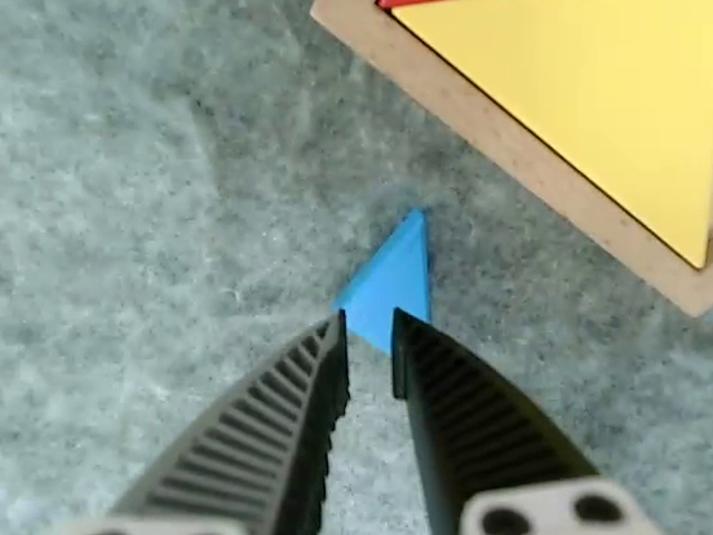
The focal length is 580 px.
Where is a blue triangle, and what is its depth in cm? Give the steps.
Pixel: (394, 284)
Endpoints: (372, 258), (429, 309)
Span in the image = √((429 - 372)² + (309 - 258)²) = 76 px
Physical span ≈ 2.0 cm
Depth = focal length · physical span / span in the image = 580 · 2.0 / 76 = 15.3 cm
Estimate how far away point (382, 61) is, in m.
0.12
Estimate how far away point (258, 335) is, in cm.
16.1
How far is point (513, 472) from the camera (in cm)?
8.4
